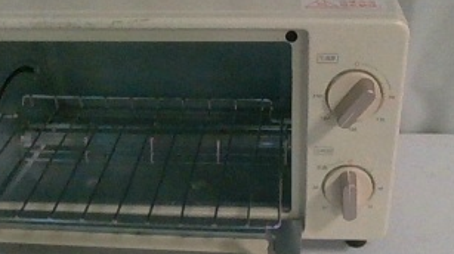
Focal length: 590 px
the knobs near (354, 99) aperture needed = 4 centimeters
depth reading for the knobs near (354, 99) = 37 centimeters
